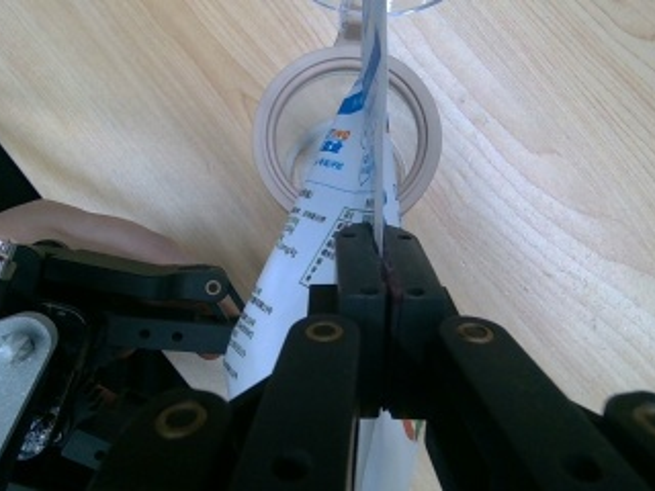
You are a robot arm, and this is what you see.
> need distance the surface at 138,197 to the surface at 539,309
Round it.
about 26 cm
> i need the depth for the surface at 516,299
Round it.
about 27 cm
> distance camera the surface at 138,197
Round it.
about 28 cm
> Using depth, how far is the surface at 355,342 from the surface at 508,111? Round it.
about 25 cm
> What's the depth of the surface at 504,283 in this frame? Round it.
about 27 cm
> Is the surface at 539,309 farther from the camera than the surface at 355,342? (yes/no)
yes
